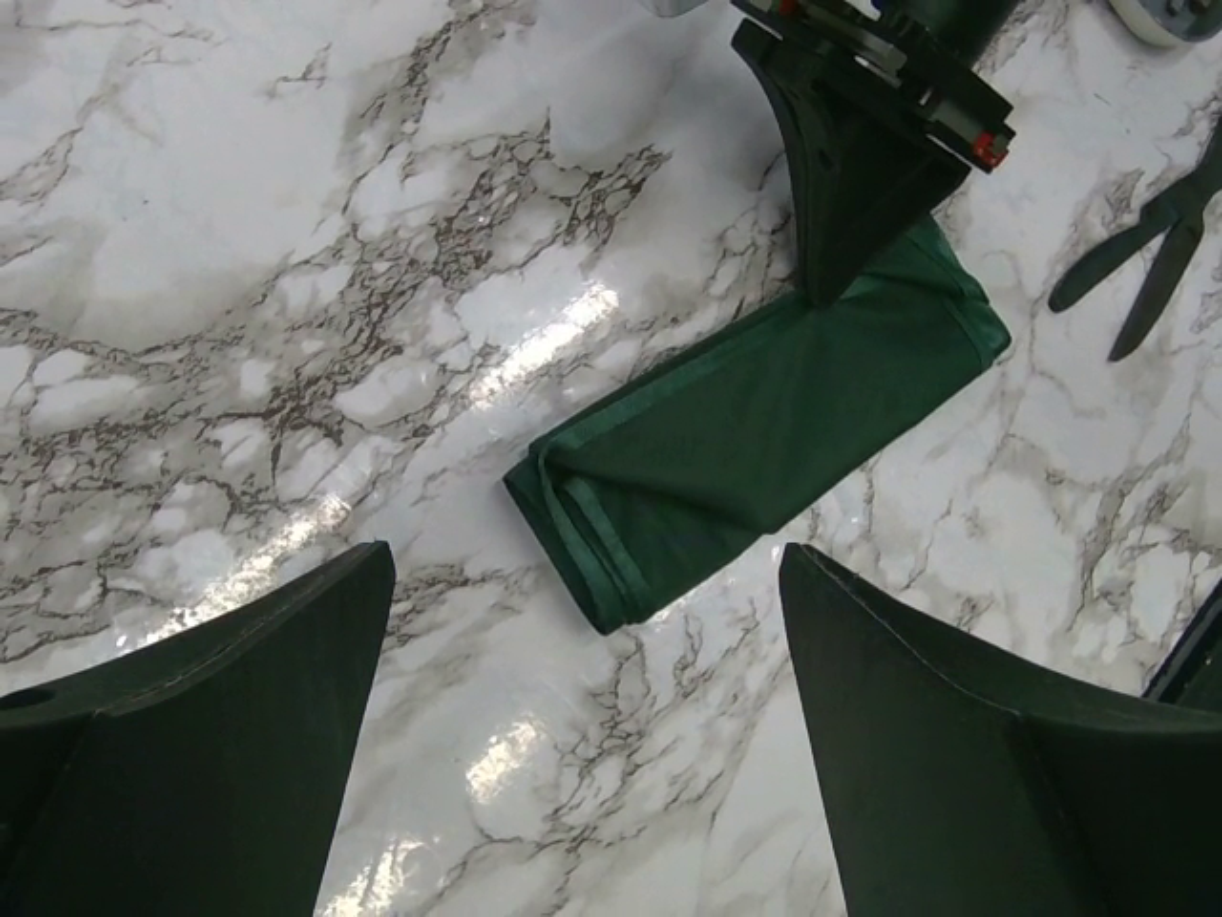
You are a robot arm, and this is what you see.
Prompt: how wide the cloth is?
Response: 0.084 m

Prompt: Give the depth of the marble relative to the camera.
Response: 0.288 m

Prompt: How long would a straight line from the marble seen at (329, 247) to the cloth seen at (646, 491) be?
Response: 0.155 m

